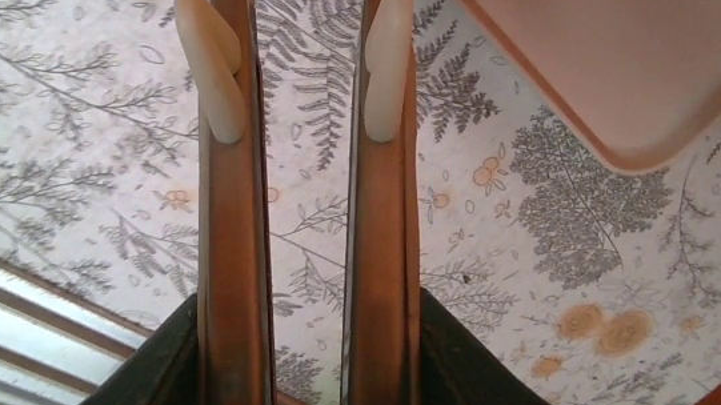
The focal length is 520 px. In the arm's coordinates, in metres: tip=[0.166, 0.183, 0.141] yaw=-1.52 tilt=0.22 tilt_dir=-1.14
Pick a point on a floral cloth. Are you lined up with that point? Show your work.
Floral cloth: at (41, 83)
Spot straight below the gripper: (307, 314)
Error right in the picture ≈ -0.075 m
Error up in the picture ≈ 0.012 m
Picture right, in the arm's axes = (cos(yaw), sin(yaw)) = (cos(-1.52), sin(-1.52)) = (0.051, -0.999)
Picture up, in the arm's axes = (-sin(yaw), cos(yaw)) = (0.999, 0.051)
Move = error right * picture right + error up * picture up = -0.075 * (0.051, -0.999) + 0.012 * (0.999, 0.051) = (0.008, 0.076) m
Target = tip + move = (0.166, 0.183) + (0.008, 0.076) = (0.174, 0.259) m
Distance to move = sqrt(0.008^2 + 0.076^2) = 0.076 m
Lined up (within 0.02 m)? 0.076 >= 0.02, so no
